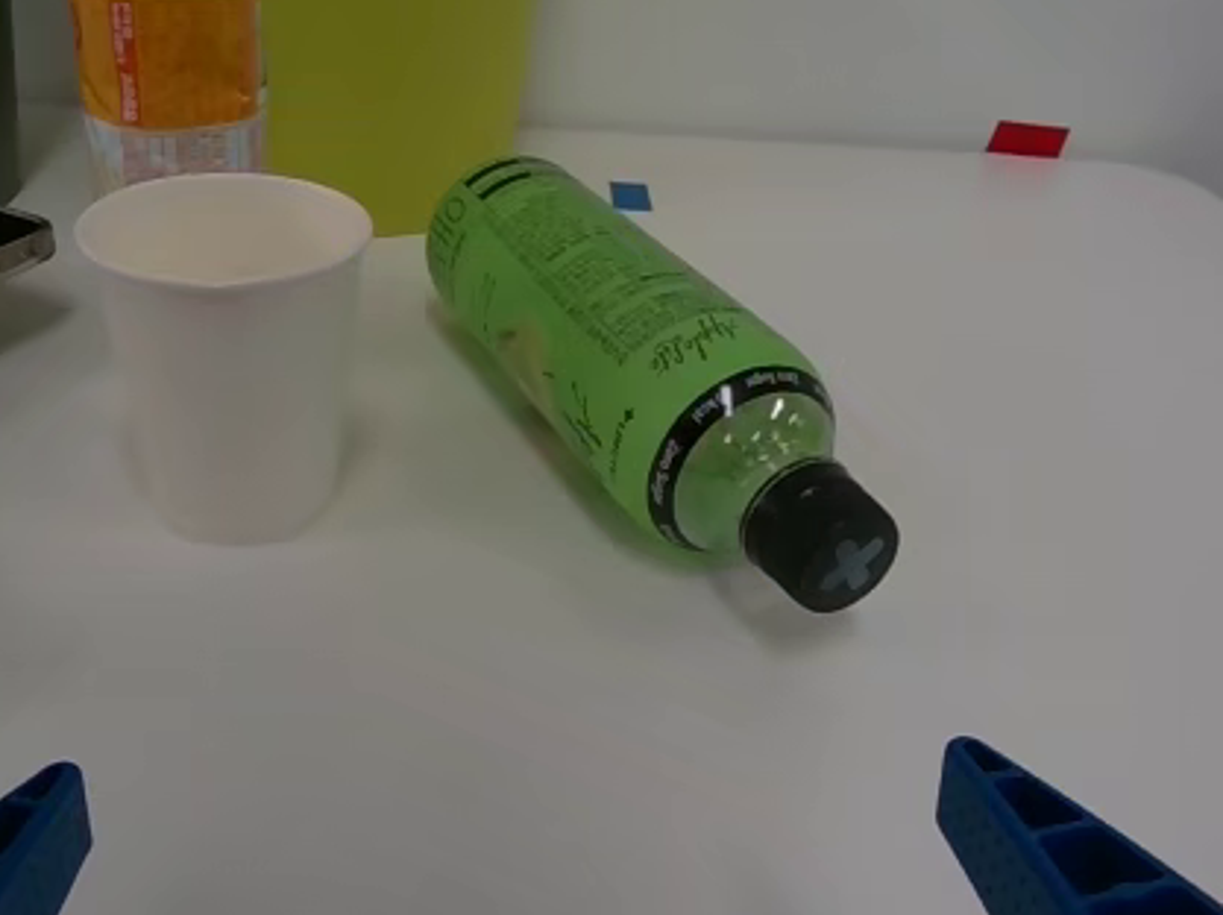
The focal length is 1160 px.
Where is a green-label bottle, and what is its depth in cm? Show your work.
Position in the image: (646, 353)
Endpoints: (591, 479), (733, 300)
Apparent size = sqrt((733 - 591)**2 + (479 - 300)**2) = 228 px
True size ~ 6.2 cm
Distance = focal length * true size / apparent size = 1160 * 6.2 / 228 = 31.5 cm
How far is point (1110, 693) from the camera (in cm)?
28.5
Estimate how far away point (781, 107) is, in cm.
64.8
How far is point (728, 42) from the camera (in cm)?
62.6
